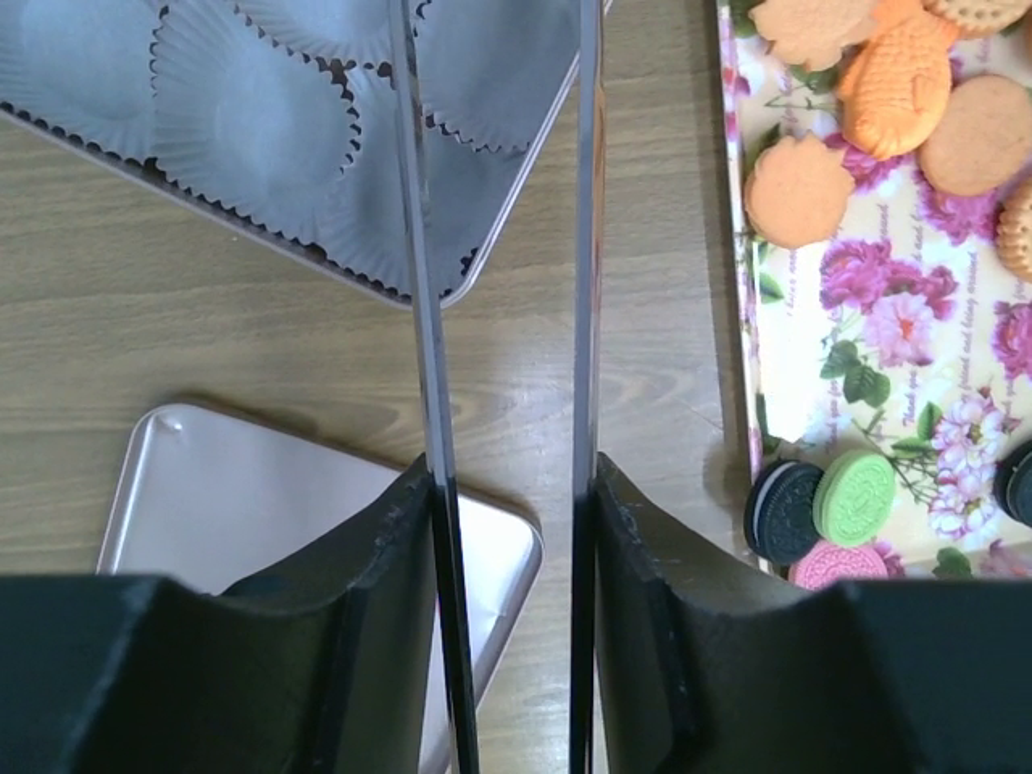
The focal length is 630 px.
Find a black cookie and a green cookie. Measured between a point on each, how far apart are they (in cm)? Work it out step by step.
Black cookie: at (782, 536), depth ≈ 26.8 cm
Green cookie: at (858, 484), depth ≈ 27.2 cm
Gap across the image ≈ 4.1 cm
Depth gap = 27.2 − 26.8 = 0.4 cm
Distance = √(gap across the image² + depth gap²) = √(4.1² + 0.4²) = 4.1 cm
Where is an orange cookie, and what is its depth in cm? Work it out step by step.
Position in the image: (800, 184)
Edge pixels: (772, 243), (822, 143)
Size in pixels = √((822 − 772)² + (243 − 143)²) = 112 px
Actual size ≈ 3.9 cm
Distance from the camera = focal length × actual size / size in pixels = 630 × 3.9 / 112 = 21.9 cm
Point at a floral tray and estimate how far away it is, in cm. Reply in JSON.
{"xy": [887, 334], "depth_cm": 26.9}
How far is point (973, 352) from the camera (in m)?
0.273
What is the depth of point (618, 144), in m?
0.246
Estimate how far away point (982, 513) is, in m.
0.299
